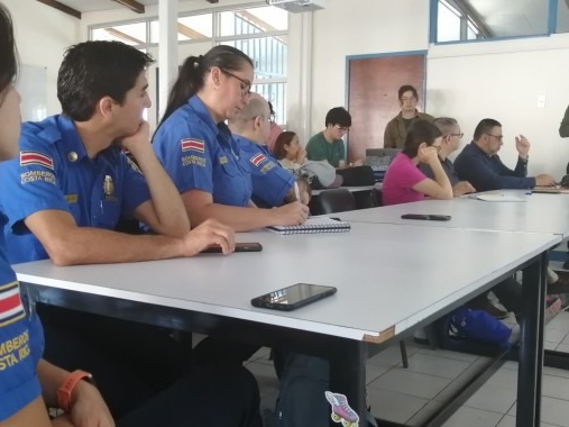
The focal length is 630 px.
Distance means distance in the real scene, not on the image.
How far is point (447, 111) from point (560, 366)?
3.80 metres

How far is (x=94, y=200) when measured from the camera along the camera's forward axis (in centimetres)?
157

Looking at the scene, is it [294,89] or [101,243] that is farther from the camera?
[294,89]

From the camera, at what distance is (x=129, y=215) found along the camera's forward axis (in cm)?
172

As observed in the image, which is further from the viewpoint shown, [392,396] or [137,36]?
[137,36]

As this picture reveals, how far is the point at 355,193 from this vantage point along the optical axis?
4514 millimetres

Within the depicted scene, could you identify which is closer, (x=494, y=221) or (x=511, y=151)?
(x=494, y=221)

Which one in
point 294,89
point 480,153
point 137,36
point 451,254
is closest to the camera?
point 451,254

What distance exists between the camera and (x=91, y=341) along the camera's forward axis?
4.52 ft

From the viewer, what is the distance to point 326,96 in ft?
23.0

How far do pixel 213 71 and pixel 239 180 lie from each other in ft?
1.17

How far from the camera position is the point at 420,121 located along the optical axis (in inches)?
137

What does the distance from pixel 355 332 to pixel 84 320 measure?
815mm

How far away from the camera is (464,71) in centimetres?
597

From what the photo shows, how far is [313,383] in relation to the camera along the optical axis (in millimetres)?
1133

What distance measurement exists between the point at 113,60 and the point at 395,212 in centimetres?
137

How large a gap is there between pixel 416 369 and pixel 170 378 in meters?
1.47

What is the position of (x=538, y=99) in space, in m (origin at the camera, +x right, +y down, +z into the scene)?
(2.27, -1.02, 5.69)

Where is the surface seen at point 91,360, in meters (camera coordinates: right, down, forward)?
(-0.41, 0.31, 1.34)

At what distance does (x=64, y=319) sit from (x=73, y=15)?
28.5 feet

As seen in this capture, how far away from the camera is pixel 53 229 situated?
1.27 meters

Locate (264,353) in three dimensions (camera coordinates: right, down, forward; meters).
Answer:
(-0.09, 0.60, 2.74)

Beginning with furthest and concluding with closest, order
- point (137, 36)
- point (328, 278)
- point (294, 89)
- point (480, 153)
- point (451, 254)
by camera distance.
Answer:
point (137, 36) → point (294, 89) → point (480, 153) → point (451, 254) → point (328, 278)
